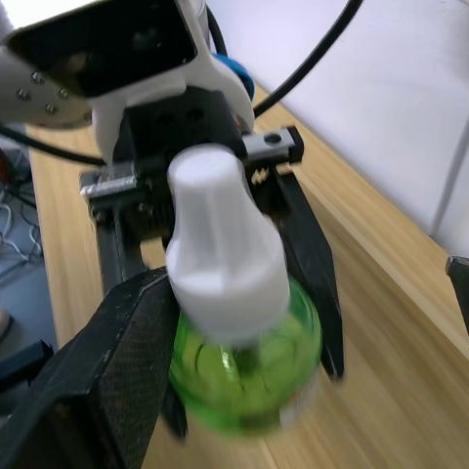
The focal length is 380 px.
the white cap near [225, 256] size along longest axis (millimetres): 46
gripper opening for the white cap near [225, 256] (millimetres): 25
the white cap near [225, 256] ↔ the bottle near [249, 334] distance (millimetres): 23
